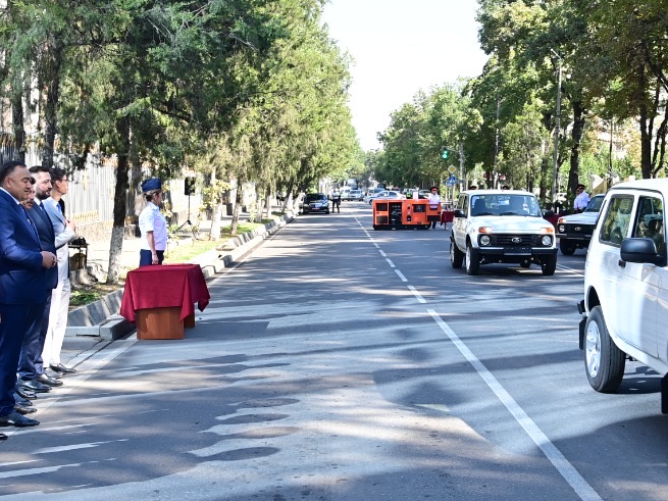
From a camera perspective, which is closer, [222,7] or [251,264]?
[222,7]

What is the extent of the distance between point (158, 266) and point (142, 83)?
7260 millimetres

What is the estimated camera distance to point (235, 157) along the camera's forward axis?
41.9 meters

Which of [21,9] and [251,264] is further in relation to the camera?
[251,264]

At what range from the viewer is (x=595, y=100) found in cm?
5373

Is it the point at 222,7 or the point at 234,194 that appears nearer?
the point at 222,7

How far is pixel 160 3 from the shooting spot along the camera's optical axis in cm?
2047

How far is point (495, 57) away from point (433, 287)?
45468 mm

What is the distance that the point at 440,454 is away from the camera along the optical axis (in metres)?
8.44

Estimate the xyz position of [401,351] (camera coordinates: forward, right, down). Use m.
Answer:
(14.05, 0.76, 1.14)

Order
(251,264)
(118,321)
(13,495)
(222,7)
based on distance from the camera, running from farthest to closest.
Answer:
1. (251,264)
2. (222,7)
3. (118,321)
4. (13,495)

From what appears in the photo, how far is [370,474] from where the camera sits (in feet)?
25.7

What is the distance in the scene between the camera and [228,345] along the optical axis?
14986 millimetres

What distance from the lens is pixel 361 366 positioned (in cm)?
1285

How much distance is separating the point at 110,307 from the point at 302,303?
10.2ft

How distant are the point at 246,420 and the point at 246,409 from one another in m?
0.52

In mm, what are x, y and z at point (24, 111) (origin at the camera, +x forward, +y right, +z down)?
(22889, -5656, -2538)

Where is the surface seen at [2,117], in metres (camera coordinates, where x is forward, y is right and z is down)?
(21.87, -5.80, -2.32)

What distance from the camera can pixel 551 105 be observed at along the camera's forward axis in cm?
6555

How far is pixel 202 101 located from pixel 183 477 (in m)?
16.0

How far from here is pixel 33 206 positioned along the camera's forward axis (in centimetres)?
1103

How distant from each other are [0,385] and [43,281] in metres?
1.15

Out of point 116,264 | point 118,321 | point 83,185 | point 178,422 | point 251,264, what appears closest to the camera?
point 178,422
